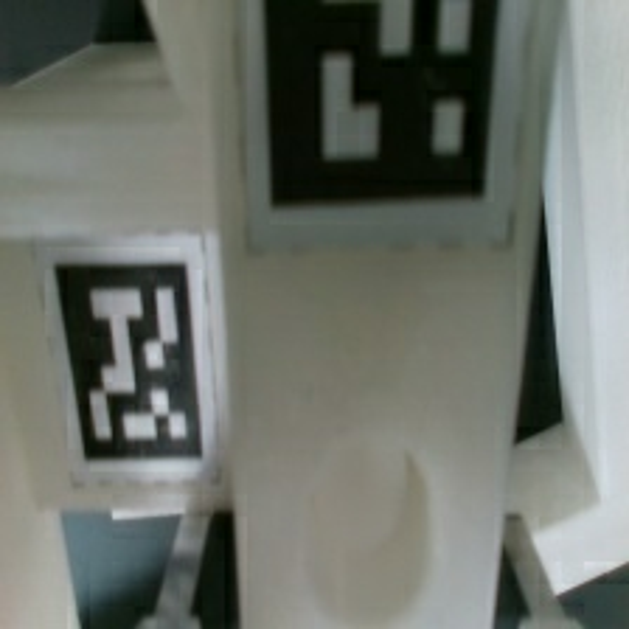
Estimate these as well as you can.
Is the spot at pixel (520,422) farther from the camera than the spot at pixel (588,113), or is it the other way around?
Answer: The spot at pixel (520,422).
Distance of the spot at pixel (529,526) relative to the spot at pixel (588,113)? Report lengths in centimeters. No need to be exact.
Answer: 9 centimeters.
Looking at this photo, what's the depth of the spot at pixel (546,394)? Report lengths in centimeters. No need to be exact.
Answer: 18 centimeters.
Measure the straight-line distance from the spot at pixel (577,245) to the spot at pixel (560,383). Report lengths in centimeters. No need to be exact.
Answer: 5 centimeters.
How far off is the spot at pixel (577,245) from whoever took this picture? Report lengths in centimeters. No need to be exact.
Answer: 14 centimeters.
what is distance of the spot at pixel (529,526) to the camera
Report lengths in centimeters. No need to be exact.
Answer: 17 centimeters.
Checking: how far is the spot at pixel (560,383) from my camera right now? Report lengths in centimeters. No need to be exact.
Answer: 18 centimeters.
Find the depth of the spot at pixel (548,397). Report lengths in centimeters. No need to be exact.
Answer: 18 centimeters.
